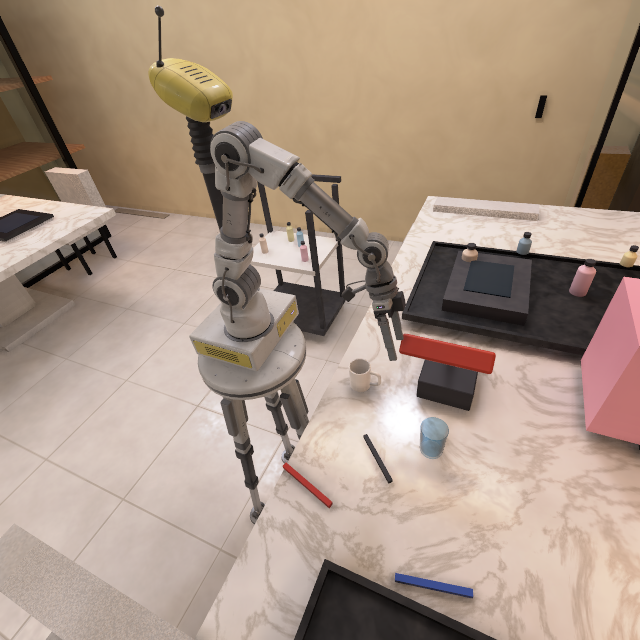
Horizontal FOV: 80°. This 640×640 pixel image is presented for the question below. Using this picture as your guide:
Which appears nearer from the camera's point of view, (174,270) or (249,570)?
(249,570)

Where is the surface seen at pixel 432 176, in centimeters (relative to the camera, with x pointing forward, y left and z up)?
(303.6, -89.9, 114.7)

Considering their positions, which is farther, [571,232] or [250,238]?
[571,232]

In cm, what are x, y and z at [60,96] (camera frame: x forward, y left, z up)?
(409.9, 280.1, 241.2)

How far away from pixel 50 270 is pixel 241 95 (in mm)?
2472

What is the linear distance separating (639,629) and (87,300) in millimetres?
3755

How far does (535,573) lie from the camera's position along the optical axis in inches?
32.19

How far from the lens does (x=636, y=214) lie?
1890mm

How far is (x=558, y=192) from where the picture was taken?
2.745 m

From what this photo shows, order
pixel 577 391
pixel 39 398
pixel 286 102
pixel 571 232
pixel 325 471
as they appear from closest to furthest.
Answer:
pixel 325 471
pixel 577 391
pixel 571 232
pixel 39 398
pixel 286 102

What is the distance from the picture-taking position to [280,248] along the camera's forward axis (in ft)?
8.152

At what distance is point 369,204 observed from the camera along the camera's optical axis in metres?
3.415

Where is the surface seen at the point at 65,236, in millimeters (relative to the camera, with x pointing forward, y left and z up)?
(2516, 1686, 553)

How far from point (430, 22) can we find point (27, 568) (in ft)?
10.644

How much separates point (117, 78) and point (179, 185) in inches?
42.36

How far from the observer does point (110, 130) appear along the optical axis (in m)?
4.114

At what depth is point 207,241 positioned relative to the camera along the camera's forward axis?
3.905 m

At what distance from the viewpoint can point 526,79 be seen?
7.937 feet

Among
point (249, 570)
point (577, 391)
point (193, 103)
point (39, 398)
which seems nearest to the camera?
point (193, 103)

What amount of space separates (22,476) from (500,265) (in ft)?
8.580

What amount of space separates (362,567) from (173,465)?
146.8cm

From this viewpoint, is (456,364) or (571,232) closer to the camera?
(456,364)

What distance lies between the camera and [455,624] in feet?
2.362
